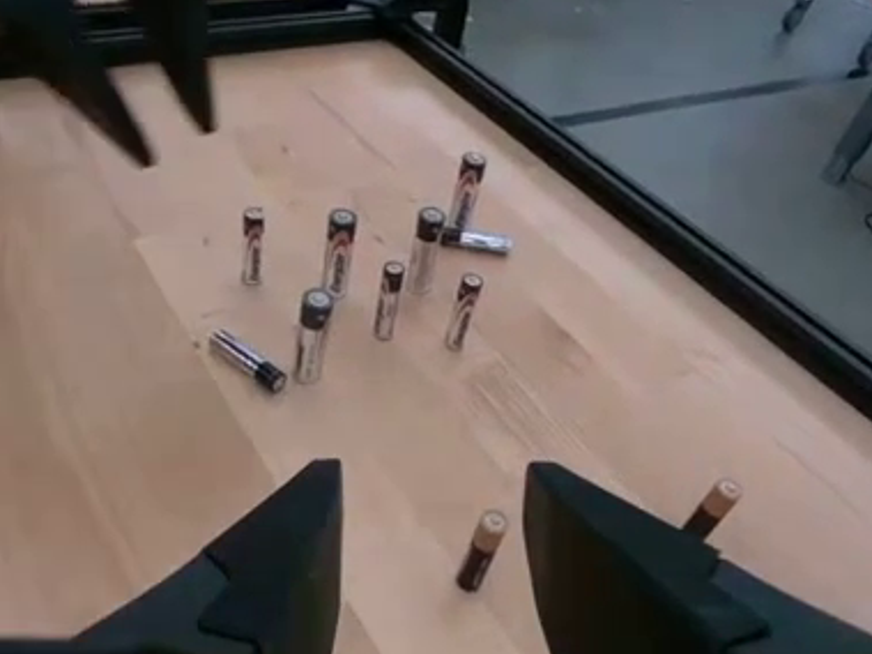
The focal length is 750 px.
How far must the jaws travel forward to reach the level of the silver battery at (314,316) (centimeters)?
Approximately 21.5 cm

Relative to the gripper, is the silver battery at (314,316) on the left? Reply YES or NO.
YES

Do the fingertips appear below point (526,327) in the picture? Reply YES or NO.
YES

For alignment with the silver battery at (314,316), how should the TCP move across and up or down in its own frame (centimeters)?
3.5 cm left / 4.4 cm down

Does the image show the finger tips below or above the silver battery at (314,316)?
Below

